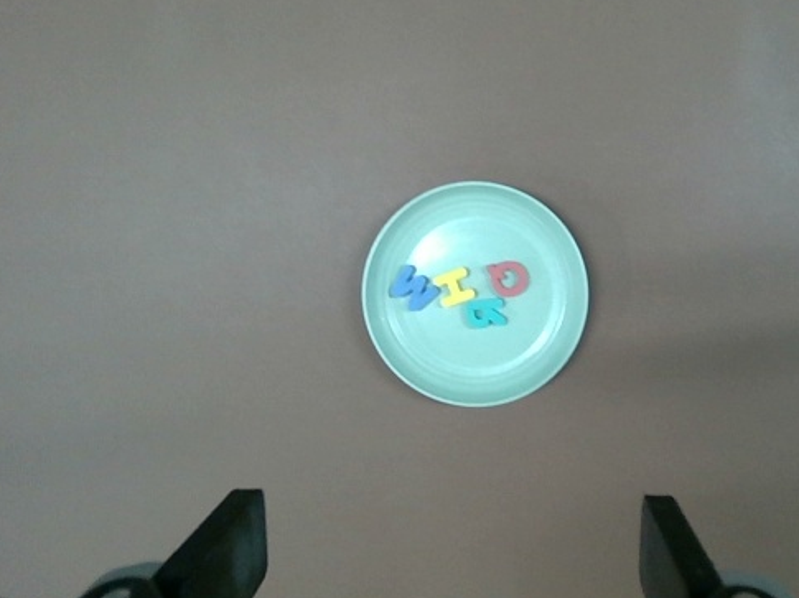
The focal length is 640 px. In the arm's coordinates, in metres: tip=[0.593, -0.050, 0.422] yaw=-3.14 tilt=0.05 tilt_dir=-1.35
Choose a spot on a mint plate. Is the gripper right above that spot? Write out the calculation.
Mint plate: at (476, 294)
Going straight down, the gripper lands at: (489, 335)
Gap right in the image ≈ -0.011 m
Gap up in the image ≈ 0.039 m
Image right, in the arm's axes = (cos(yaw), sin(yaw)) = (cos(-3.14), sin(-3.14)) = (-1.000, -0.002)
Image up, in the arm's axes = (-sin(yaw), cos(yaw)) = (0.002, -1.000)
Move = gap right * image right + gap up * image up = -0.011 * (-1.000, -0.002) + 0.039 * (0.002, -1.000) = (0.011, -0.039) m
Target = tip + move = (0.593, -0.050) + (0.011, -0.039) = (0.604, -0.089) m
Distance to move = sqrt(0.011^2 + (-0.039)^2) = 0.041 m
Lined up (within 0.02 m)? 0.041 >= 0.02, so no
